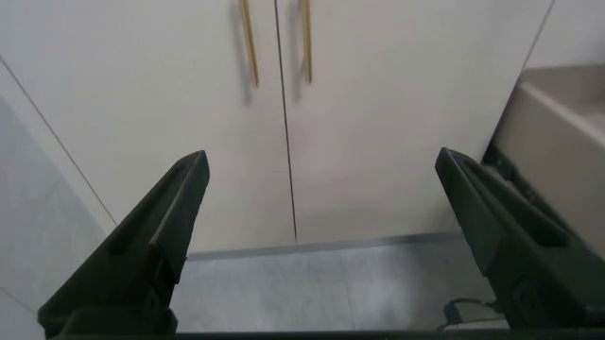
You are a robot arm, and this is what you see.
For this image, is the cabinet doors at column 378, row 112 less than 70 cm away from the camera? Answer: yes
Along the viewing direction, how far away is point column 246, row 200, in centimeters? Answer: 68.5
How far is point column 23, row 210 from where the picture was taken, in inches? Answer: 20.2
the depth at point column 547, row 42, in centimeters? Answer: 47.1
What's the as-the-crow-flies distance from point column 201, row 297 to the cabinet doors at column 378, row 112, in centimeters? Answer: 60.5
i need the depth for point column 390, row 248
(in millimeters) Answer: 837
